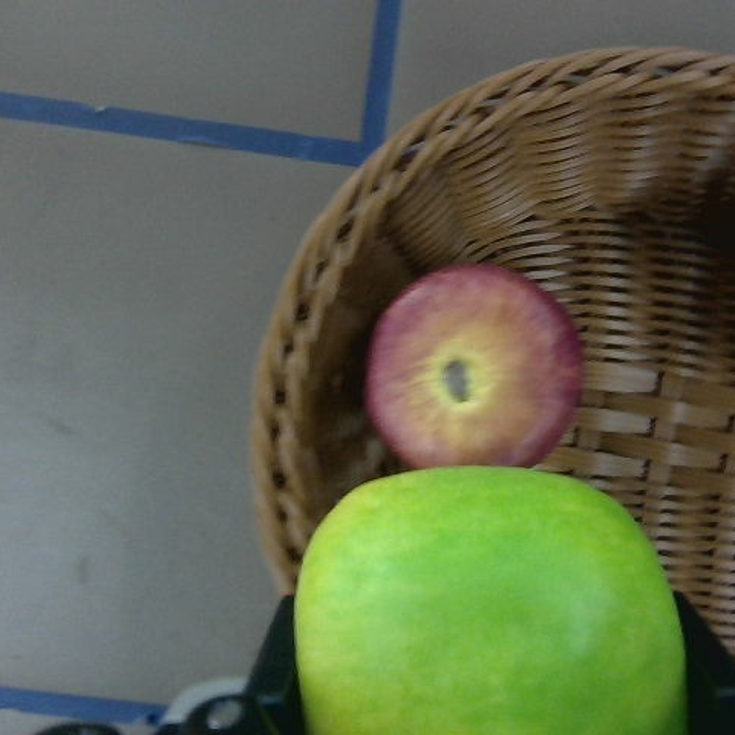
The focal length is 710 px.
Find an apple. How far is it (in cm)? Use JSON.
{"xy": [475, 601], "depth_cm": 12.5}
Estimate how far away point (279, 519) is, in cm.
22.0
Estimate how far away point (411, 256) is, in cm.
25.2
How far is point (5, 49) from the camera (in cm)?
27.3
